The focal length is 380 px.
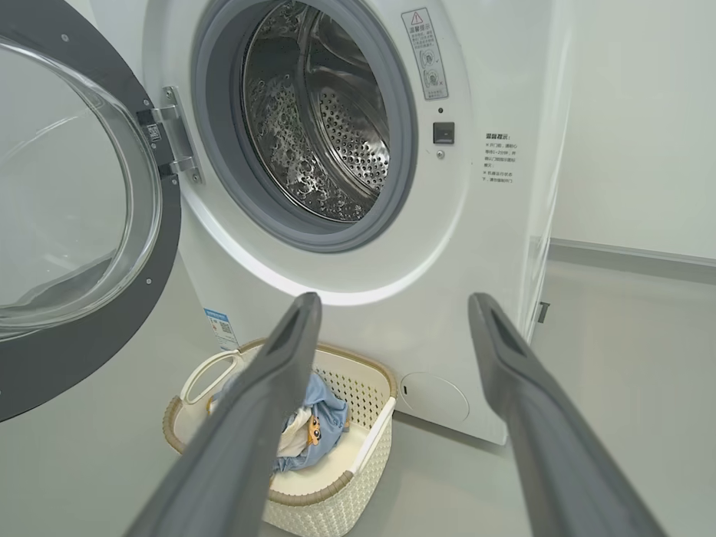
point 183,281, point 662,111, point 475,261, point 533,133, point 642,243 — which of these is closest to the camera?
point 533,133

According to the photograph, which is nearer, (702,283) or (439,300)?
(439,300)

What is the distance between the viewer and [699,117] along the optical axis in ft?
2.330

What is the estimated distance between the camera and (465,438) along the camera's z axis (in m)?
0.571

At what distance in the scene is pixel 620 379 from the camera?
632mm

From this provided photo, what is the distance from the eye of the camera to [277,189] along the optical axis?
589 millimetres

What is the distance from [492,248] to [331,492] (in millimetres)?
318

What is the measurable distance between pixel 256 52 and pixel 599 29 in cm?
66.4

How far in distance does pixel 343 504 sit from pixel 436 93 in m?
0.464

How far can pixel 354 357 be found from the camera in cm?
57.1

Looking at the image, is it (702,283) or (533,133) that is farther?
(702,283)

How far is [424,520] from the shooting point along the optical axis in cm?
46.9

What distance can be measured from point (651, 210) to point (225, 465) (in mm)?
1043

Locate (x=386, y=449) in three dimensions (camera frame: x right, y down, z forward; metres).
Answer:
(0.038, 0.247, 0.489)

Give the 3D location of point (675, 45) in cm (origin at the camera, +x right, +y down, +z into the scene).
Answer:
(60.0, -42.5, 68.4)

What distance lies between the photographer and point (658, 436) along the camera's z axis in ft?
1.709

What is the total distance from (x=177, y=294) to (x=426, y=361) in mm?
869

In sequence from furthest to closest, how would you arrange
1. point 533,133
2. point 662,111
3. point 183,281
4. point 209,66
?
point 183,281 → point 662,111 → point 209,66 → point 533,133

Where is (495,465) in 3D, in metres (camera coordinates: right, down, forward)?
(0.204, 0.294, 0.524)

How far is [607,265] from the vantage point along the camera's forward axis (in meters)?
0.980

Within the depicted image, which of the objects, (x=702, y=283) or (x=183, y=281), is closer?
(x=702, y=283)

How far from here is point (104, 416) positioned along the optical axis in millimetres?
718

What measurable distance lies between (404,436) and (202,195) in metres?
0.509
